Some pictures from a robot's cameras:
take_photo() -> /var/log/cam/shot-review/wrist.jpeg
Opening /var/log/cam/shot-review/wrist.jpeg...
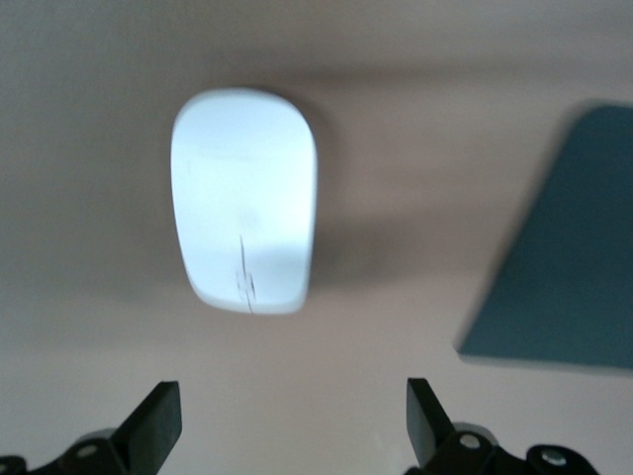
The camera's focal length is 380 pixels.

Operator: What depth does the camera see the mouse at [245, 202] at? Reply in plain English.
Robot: It's about 6.7 inches away.
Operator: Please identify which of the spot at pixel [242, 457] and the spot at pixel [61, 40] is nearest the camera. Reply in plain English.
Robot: the spot at pixel [61, 40]
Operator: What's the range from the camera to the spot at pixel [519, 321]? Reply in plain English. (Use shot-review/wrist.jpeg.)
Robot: I'd estimate 8.9 inches.
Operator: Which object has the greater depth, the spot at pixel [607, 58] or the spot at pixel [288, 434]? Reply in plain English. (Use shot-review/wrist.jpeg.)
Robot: The spot at pixel [288, 434] is deeper.
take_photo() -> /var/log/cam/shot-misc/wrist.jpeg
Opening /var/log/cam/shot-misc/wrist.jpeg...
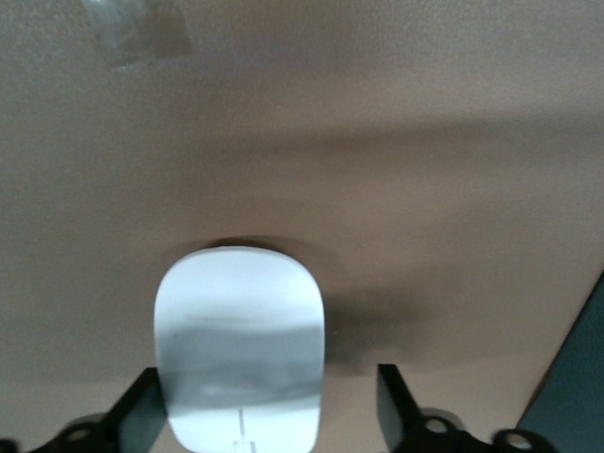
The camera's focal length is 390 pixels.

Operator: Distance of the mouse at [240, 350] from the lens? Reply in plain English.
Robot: It's roughly 5.3 inches from the lens.
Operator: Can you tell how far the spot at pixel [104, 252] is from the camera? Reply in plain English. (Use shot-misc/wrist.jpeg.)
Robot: The spot at pixel [104, 252] sits about 5.1 inches away.
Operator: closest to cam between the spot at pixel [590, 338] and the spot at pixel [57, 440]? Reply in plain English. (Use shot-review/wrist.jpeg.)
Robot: Going with the spot at pixel [590, 338].
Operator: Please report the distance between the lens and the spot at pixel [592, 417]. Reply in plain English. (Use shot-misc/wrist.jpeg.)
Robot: Maybe 6.8 inches.
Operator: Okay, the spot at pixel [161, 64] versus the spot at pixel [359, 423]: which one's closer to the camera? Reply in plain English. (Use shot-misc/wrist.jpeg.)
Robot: The spot at pixel [161, 64] is in front.
